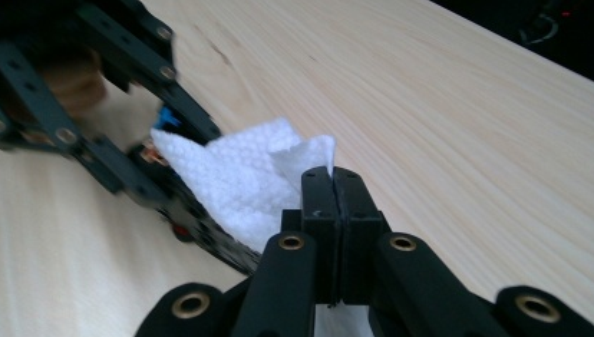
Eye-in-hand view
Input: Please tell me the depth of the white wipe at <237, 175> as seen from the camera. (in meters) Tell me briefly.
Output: Looking through the camera, the white wipe at <237, 175> is about 0.120 meters away.
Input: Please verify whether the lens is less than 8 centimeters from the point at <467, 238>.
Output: No.
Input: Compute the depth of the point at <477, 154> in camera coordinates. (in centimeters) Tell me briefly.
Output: From the lens, the point at <477, 154> is about 24.3 centimeters away.
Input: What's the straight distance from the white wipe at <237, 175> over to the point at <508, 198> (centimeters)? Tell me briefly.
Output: Straight-line distance, the white wipe at <237, 175> to the point at <508, 198>: 19.6 centimeters.
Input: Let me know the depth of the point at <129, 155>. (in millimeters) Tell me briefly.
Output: Measured from the camera, the point at <129, 155> is 141 millimeters away.
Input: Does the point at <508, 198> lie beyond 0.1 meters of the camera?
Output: Yes.
